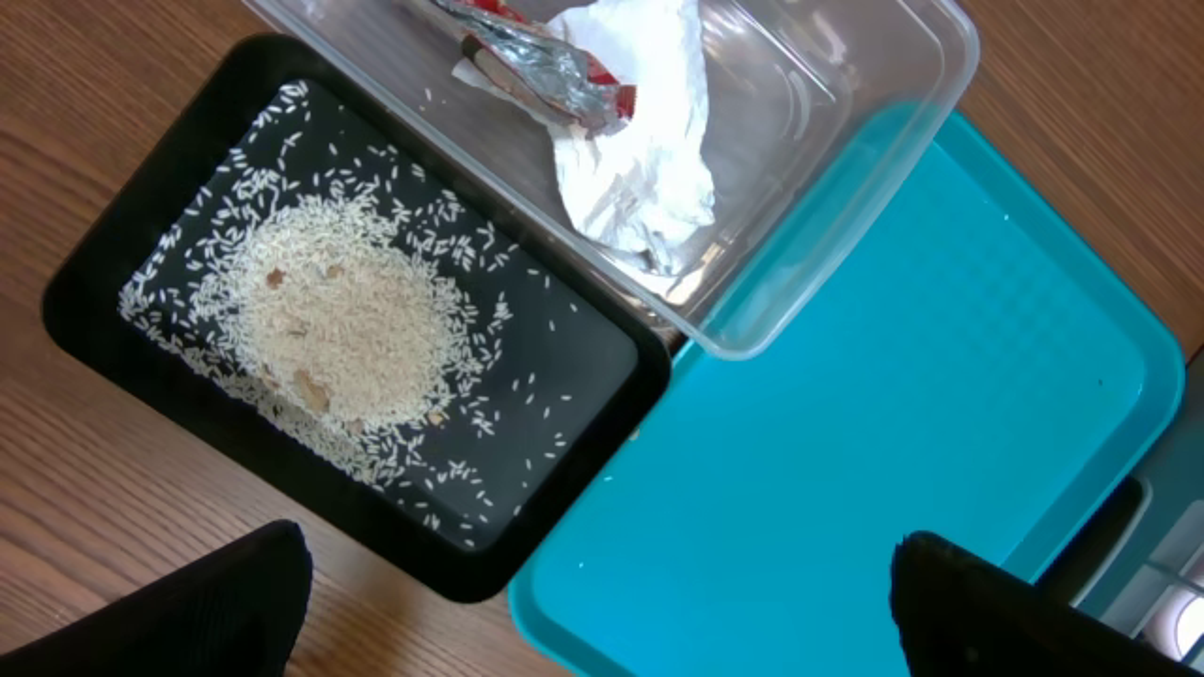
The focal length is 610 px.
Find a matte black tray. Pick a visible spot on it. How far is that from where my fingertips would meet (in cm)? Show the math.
Where the fingertips would meet: pixel (598, 556), depth ≈ 9.5 cm
Matte black tray: pixel (269, 62), depth ≈ 31.7 cm
Ahead = object depth - fingertip depth = 31.7 - 9.5 = 22.2 cm
Right of the fingertips ≈ -17.4 cm
Down from the fingertips ≈ -17.9 cm
Total distance = sqrt(ahead^2 + right^2 + down^2) = sqrt(22.2^2 + (-17.4)^2 + (-17.9)^2) = 33.4 cm
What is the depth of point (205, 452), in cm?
34.5
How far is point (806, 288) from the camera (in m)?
0.267
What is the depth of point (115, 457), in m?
0.339
